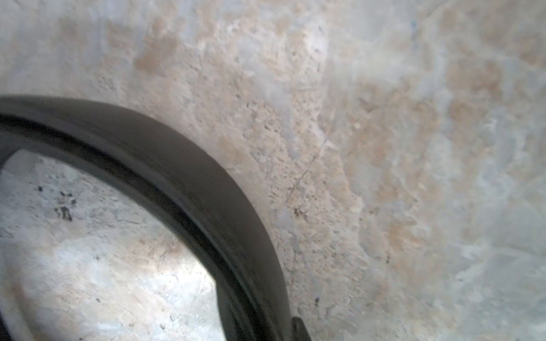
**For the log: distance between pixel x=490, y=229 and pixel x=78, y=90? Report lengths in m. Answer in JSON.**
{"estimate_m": 0.151}

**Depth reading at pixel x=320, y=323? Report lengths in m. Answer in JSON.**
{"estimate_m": 0.098}

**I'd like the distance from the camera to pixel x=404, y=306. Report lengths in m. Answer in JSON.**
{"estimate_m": 0.094}

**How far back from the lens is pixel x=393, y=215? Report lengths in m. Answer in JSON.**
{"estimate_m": 0.089}

